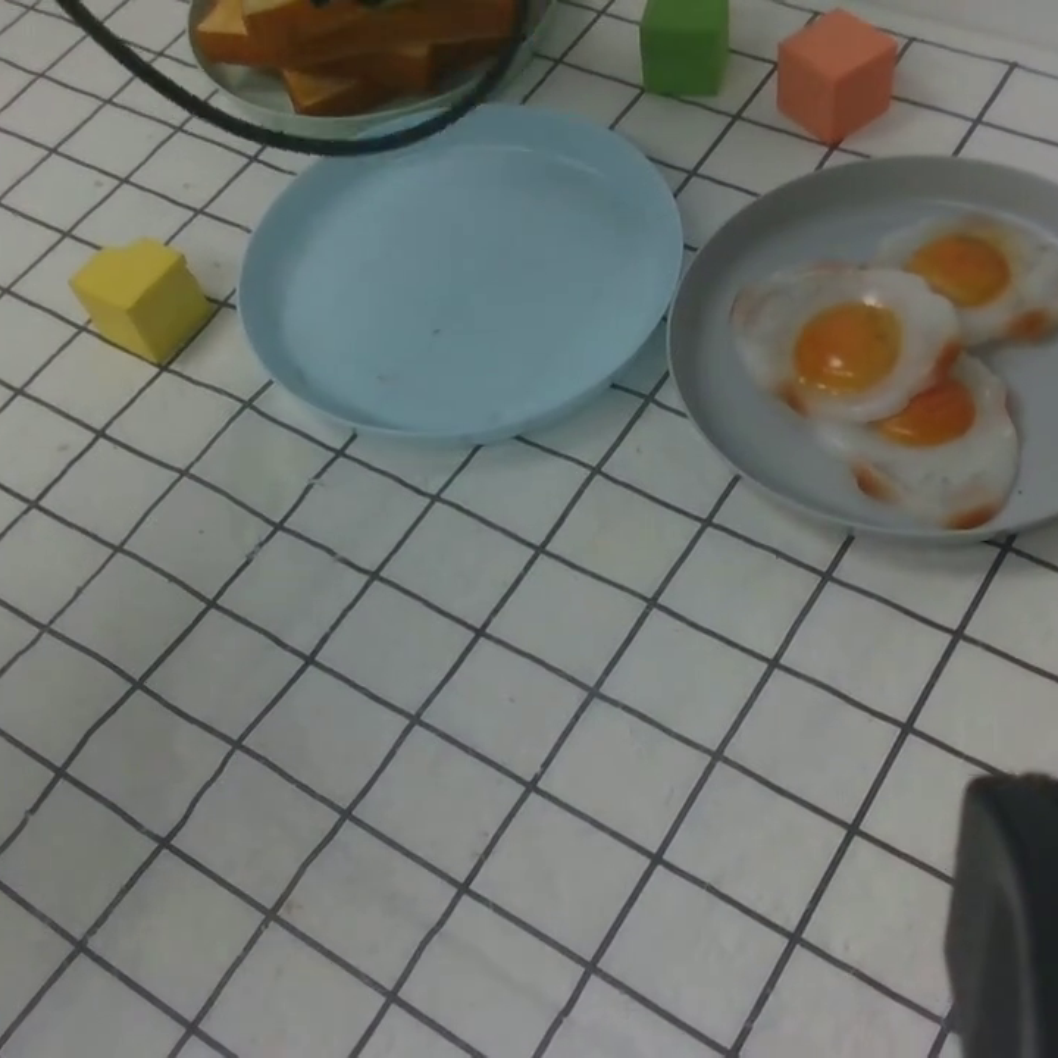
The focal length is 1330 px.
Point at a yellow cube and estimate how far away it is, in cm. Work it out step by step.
Pixel: (149, 306)
Edge pixels: (98, 251), (186, 339)
Span in pixels = √((186 − 98)² + (339 − 251)²) = 124 px
True span ≈ 5.0 cm
Distance = focal length × true span ÷ span in pixels = 1330 × 5.0 ÷ 124 = 53.6 cm
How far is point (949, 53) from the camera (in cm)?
60.8
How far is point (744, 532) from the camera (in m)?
0.48
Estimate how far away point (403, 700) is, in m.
0.47
